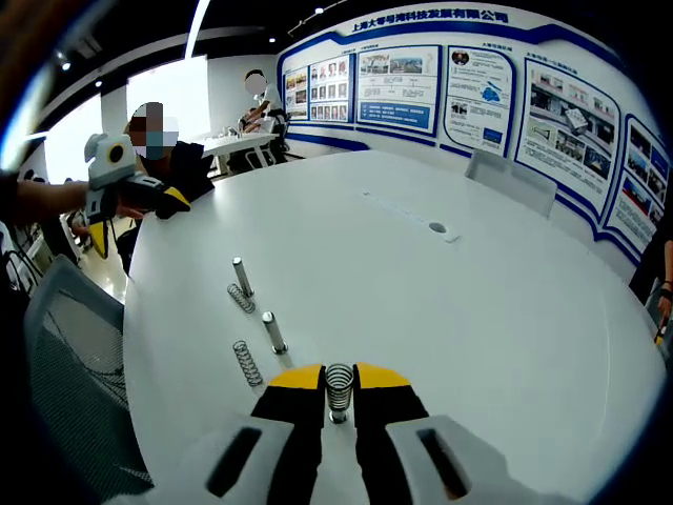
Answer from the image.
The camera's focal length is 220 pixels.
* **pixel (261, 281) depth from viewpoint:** 0.302 m
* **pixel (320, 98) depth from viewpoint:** 2.808 m
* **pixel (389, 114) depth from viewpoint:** 2.104 m
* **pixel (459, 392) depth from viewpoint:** 0.174 m
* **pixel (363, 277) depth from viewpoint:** 0.313 m
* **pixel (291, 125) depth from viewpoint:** 3.703 m
